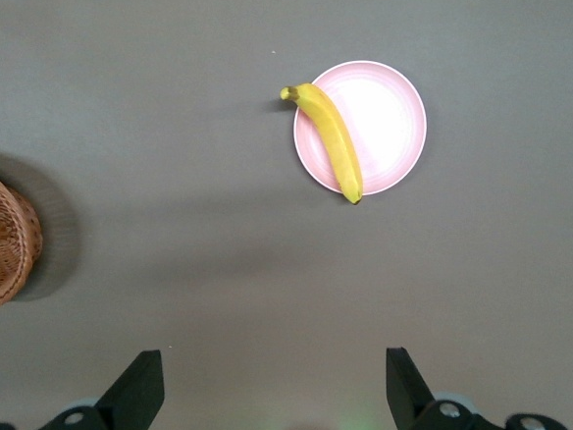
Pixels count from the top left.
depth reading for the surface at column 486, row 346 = 0.642 metres
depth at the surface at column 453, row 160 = 0.582 metres
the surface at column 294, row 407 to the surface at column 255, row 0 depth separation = 0.135 metres
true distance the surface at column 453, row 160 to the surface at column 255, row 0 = 0.383 metres
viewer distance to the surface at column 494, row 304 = 0.626 metres
